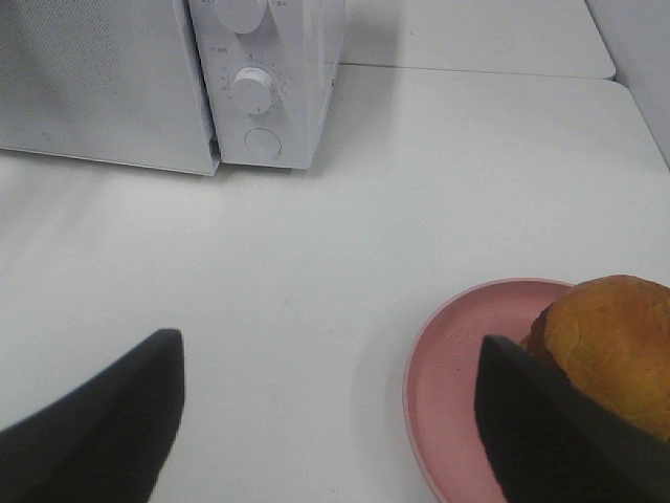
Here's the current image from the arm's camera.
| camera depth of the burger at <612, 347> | 25.8 cm |
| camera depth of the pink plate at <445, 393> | 35.8 cm |
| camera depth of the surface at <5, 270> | 46.6 cm |
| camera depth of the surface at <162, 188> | 53.0 cm |
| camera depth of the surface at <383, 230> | 48.1 cm |
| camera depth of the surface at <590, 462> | 8.3 cm |
